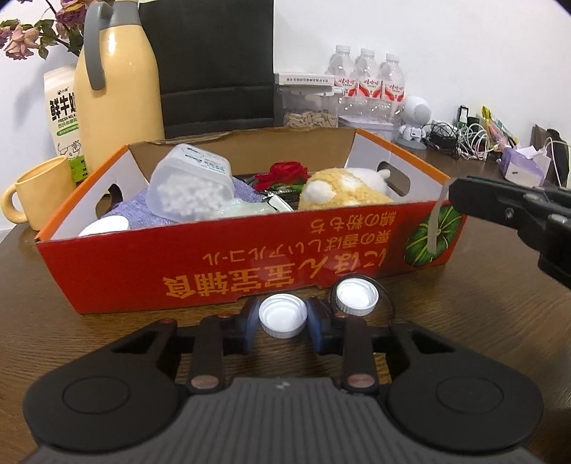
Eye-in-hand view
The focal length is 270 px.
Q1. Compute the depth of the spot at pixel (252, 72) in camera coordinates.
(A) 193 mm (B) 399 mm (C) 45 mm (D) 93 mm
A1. (B)

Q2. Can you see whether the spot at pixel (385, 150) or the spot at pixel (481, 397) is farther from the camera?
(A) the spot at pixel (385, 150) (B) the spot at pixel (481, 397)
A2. (A)

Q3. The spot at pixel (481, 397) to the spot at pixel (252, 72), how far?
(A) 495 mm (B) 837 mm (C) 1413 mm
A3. (A)

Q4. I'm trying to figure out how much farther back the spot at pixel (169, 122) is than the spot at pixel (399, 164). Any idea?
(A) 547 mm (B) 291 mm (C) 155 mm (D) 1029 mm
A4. (C)

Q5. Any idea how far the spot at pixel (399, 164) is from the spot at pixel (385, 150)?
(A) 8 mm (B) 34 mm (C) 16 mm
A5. (B)

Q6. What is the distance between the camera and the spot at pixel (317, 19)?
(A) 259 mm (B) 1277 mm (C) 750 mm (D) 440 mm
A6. (D)

